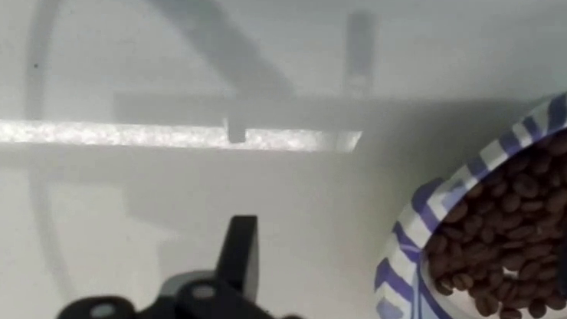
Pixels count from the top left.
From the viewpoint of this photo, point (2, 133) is 0.183 meters away.
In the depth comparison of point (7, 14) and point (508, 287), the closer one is point (7, 14).
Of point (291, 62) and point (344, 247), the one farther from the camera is point (344, 247).
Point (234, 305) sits 0.111 meters from the camera.
